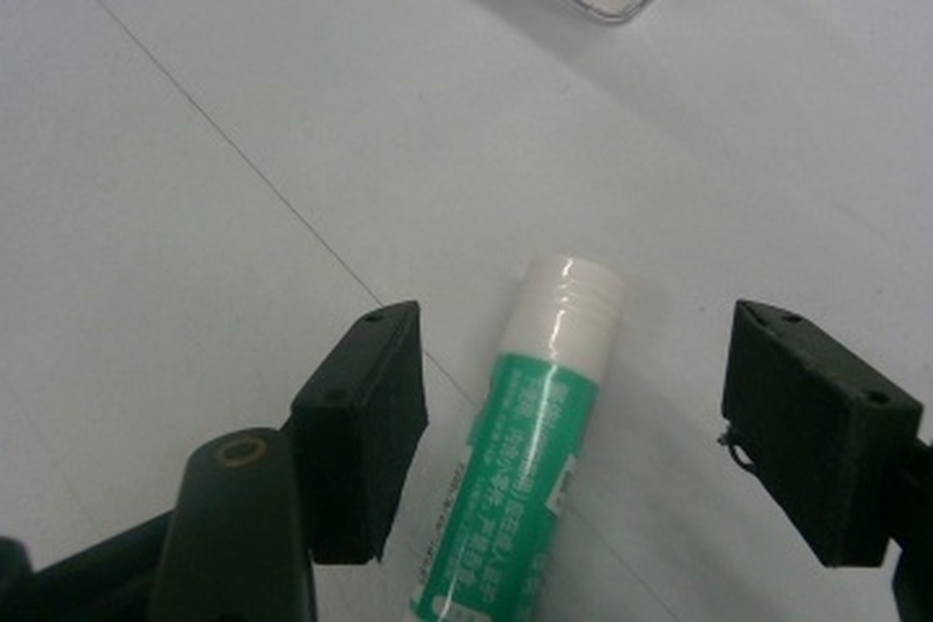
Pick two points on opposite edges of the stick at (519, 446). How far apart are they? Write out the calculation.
Real size ≈ 2.3 cm
Opposite edges: (473, 431), (574, 464)
Apparent size = √((574 - 473)² + (464 - 431)²) = 106 px
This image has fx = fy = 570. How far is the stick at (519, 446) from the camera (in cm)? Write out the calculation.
Depth = focal length · real size / apparent size = 570 · 2.3 / 106 = 12.4 cm
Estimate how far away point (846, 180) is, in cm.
15.8
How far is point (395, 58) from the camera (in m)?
0.18
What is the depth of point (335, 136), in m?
0.18
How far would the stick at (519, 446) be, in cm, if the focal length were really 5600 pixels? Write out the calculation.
Depth = focal length · real size / apparent size = 5600 · 2.3 / 106 = 121.5 cm
